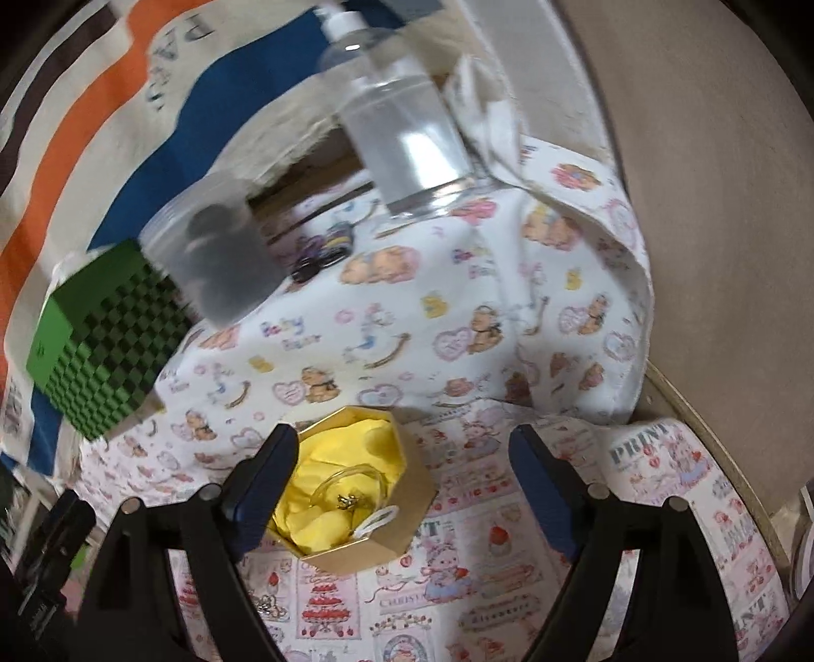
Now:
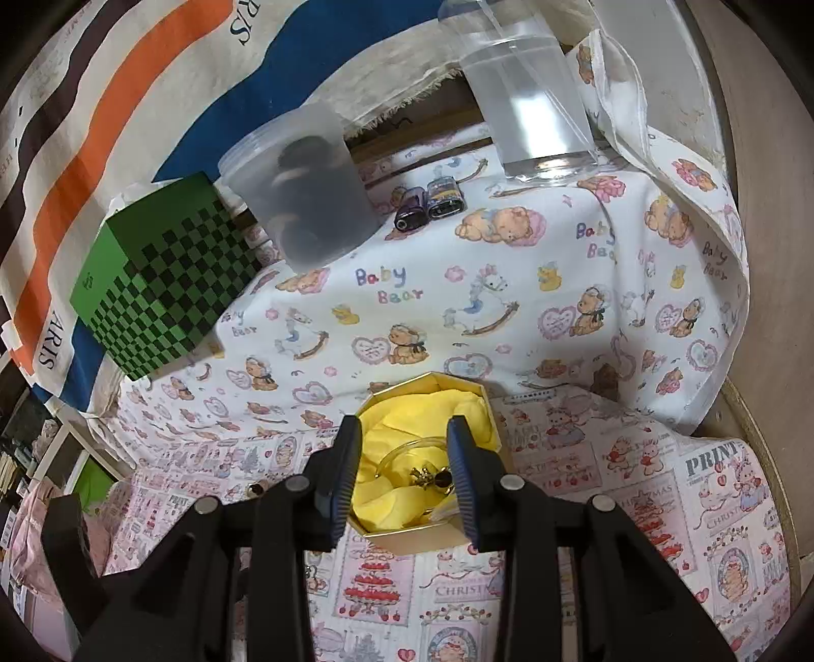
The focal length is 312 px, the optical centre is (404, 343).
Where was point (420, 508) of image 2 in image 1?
[344, 528]
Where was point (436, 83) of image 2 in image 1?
[324, 135]
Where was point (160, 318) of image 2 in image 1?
[106, 381]
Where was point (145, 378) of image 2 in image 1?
[101, 439]
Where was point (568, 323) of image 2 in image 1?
[465, 343]
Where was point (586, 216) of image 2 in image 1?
[460, 242]
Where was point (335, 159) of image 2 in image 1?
[237, 223]
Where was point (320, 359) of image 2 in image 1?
[248, 406]
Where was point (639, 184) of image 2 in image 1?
[513, 200]
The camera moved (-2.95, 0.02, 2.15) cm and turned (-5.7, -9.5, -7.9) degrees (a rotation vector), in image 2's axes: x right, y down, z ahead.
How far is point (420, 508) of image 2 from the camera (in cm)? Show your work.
Match in image 1: (344, 528)
Lens distortion: too large to triangulate
Depth by eye: about 14.9 cm
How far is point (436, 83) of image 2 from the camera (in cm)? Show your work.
Match in image 1: (324, 135)
Lens distortion: too large to triangulate
Depth by eye: about 16.2 cm
